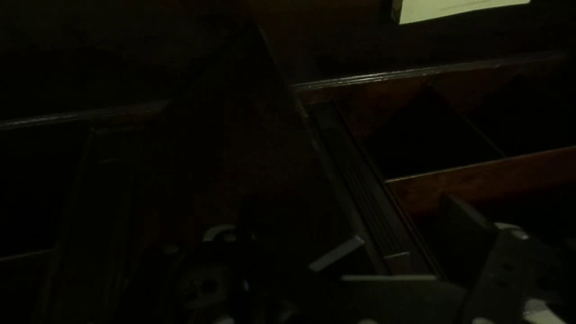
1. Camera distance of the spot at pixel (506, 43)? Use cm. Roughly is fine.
37 centimetres
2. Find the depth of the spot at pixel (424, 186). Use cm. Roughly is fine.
28 centimetres
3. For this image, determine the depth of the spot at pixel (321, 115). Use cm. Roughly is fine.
35 centimetres
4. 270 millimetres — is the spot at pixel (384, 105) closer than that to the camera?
No
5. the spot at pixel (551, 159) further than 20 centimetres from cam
Yes
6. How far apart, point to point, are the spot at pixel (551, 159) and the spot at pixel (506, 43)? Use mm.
155 millimetres
